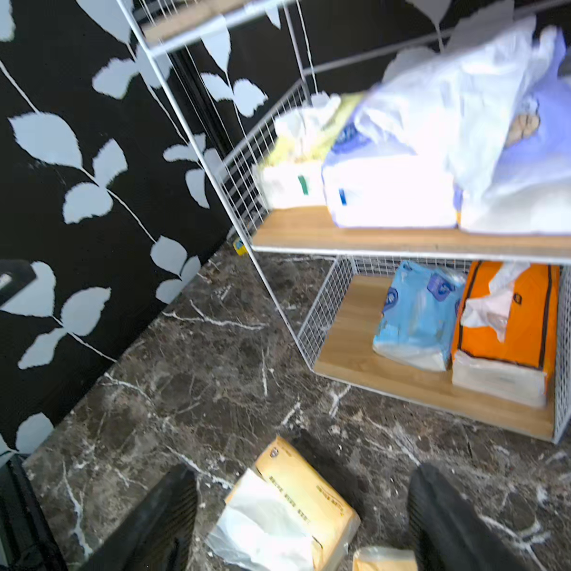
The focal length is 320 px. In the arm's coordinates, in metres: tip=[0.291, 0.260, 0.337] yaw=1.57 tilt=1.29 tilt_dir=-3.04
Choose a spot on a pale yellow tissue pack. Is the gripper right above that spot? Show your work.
Pale yellow tissue pack: at (288, 173)
Going straight down, the gripper lands: below the picture
Offset right in the picture ≈ -0.021 m
Offset up in the picture ≈ 0.249 m
Picture right, in the arm's axes = (cos(yaw), sin(yaw)) = (cos(1.57), sin(1.57)) = (0.001, 1.000)
Picture up, in the arm's axes = (-sin(yaw), cos(yaw)) = (-1.000, 0.001)
Move = offset right × picture right + offset up × picture up = -0.021 × (0.001, 1.000) + 0.249 × (-1.000, 0.001) = (-0.249, -0.021) m
Goal = tip + move = (0.291, 0.260) + (-0.249, -0.021) = (0.042, 0.239) m
Distance to move = √((-0.249)² + (-0.021)²) = 0.250 m
Lined up (within 0.02 m)? 0.250 ≥ 0.02, so no
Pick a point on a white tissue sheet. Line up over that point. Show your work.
White tissue sheet: at (259, 538)
Going straight down, the gripper lands: below the picture
Offset right in the picture ≈ -0.132 m
Offset up in the picture ≈ 0.039 m
Picture right, in the arm's axes = (cos(yaw), sin(yaw)) = (cos(1.57), sin(1.57)) = (0.001, 1.000)
Picture up, in the arm's axes = (-sin(yaw), cos(yaw)) = (-1.000, 0.001)
Move = offset right × picture right + offset up × picture up = -0.132 × (0.001, 1.000) + 0.039 × (-1.000, 0.001) = (-0.039, -0.132) m
Goal = tip + move = (0.291, 0.260) + (-0.039, -0.132) = (0.252, 0.128) m
Distance to move = √((-0.039)² + (-0.132)²) = 0.138 m
Lined up before the move (within 0.02 m)? 0.138 ≥ 0.02, so no
